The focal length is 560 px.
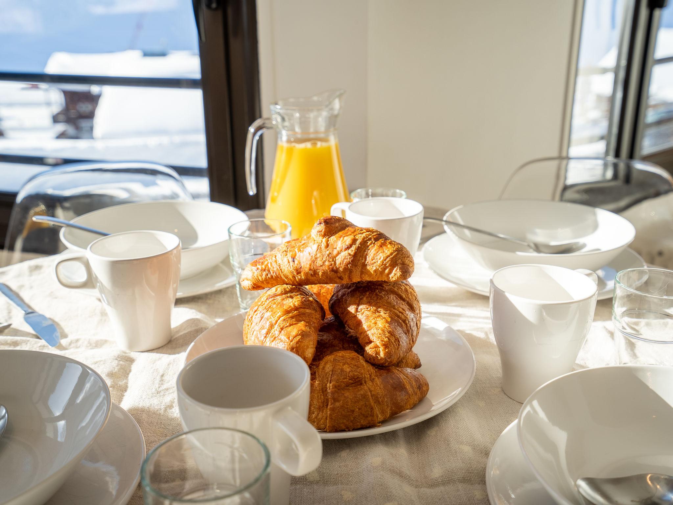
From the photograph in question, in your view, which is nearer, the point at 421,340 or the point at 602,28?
the point at 421,340

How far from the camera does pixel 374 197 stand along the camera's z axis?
0.79 meters

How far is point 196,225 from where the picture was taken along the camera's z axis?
2.90 ft

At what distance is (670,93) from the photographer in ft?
8.07

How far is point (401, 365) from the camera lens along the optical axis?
51 centimetres

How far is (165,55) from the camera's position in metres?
1.63

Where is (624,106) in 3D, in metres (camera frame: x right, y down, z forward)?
(1.11, -0.56, 2.17)

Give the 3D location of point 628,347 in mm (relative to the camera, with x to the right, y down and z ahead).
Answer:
(292, 95, 562)

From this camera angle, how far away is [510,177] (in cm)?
170

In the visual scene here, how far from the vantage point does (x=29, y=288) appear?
30.7 inches

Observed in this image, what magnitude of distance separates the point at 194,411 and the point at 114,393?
0.81 ft

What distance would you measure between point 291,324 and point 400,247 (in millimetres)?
126

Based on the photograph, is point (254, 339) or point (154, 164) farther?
point (154, 164)

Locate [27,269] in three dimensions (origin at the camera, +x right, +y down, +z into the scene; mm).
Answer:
(-461, 25, 838)

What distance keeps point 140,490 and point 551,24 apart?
1637 millimetres

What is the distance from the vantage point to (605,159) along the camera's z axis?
4.57 feet

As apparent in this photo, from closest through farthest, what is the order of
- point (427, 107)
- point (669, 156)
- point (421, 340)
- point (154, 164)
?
point (421, 340), point (154, 164), point (427, 107), point (669, 156)

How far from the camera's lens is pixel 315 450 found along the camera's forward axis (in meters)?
0.30

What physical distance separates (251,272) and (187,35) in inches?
48.7

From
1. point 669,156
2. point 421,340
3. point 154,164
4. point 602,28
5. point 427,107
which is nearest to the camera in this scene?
point 421,340

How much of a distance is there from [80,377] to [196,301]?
1.07ft

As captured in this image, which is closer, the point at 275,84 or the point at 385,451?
the point at 385,451

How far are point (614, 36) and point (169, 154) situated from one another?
5.43 ft
